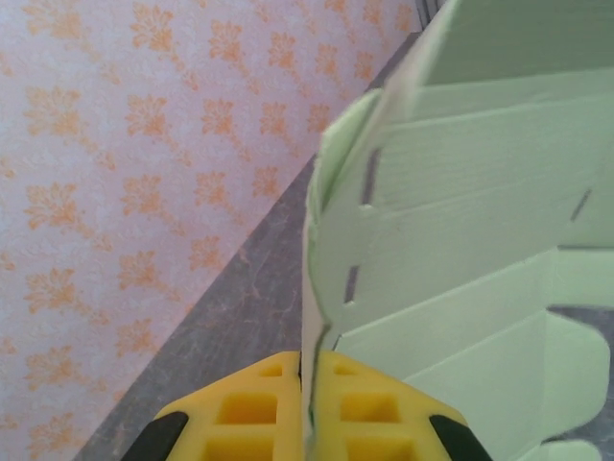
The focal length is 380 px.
In this picture, how far from the camera is the bench at <225, 322>?
A. 273 cm B. 87 cm C. 49 cm D. 154 cm
C.

In this picture, how far from the camera is the patterned wall at <115, 144>?
A. 16 cm B. 10 cm C. 42 cm D. 26 cm
C.

In this picture, how far from the camera is the surface at <307, 83>?
A. 59 cm B. 123 cm C. 28 cm
A.

In this picture, how far from the camera is the paper box at <460, 250>?
A. 26 cm B. 16 cm
B.

In this picture, how far from the camera is the surface at <72, 324>?
A. 44 cm B. 24 cm
A.

In this picture, how far from the camera is the surface at <565, 424>?
A. 41 cm B. 25 cm
B.

